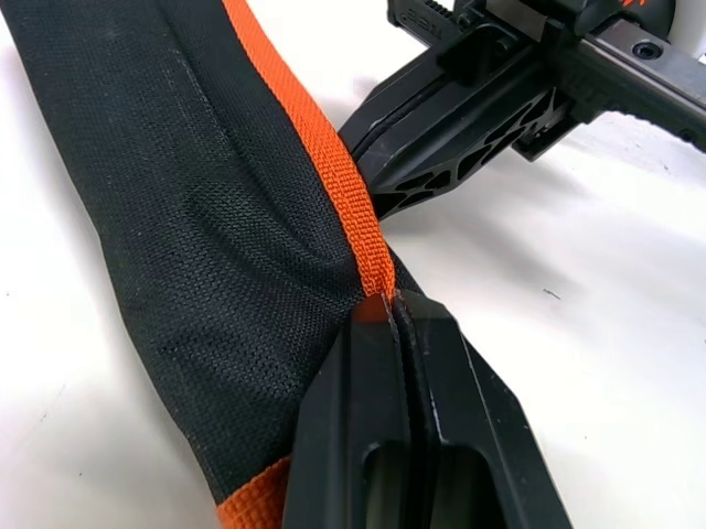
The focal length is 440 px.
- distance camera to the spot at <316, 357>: 88 mm
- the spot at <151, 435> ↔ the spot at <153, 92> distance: 90 mm
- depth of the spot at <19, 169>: 125 mm
